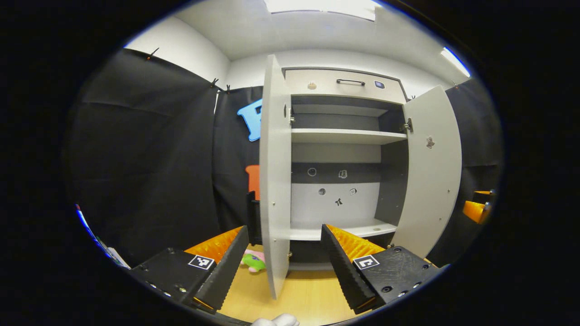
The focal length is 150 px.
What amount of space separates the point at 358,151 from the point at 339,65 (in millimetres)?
1108

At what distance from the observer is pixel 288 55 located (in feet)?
3.647

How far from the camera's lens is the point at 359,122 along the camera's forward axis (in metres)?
0.641

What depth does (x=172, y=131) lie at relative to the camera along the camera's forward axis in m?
0.611

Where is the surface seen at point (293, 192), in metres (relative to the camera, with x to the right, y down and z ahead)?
(0.028, 0.148, 0.679)

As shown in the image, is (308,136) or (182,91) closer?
(308,136)

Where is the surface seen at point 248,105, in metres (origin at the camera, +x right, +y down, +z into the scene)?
(-0.277, -0.480, 0.914)

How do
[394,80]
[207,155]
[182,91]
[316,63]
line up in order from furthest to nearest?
[316,63] > [207,155] > [182,91] > [394,80]

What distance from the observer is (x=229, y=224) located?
921 millimetres

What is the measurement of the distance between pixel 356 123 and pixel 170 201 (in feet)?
3.630

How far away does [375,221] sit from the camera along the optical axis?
562 mm

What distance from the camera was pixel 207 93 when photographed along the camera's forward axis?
806 millimetres

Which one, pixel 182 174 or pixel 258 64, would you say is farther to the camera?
pixel 258 64

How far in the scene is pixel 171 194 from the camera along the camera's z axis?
0.602m

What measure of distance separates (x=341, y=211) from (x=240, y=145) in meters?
0.762

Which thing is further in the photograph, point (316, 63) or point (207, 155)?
point (316, 63)

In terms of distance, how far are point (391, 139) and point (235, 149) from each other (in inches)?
34.83

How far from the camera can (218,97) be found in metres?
0.908

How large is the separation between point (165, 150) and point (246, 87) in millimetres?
761

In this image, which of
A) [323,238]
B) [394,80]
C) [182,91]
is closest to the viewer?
[323,238]

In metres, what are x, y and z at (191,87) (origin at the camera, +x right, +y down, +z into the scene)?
(-0.631, -0.581, 0.658)

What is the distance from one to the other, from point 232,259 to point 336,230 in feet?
0.347

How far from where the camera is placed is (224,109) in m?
0.916
